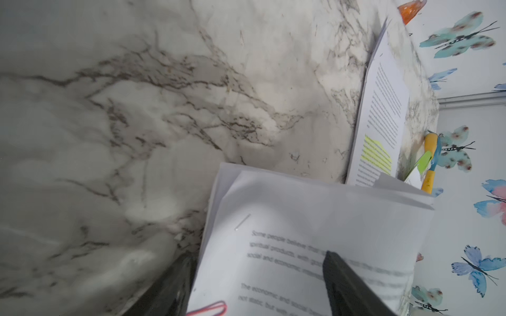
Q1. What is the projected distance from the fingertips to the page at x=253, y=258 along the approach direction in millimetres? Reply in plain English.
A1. That'd be 8 millimeters.

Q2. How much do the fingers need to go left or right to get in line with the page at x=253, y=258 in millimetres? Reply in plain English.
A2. Maybe 1 millimeter to the left.

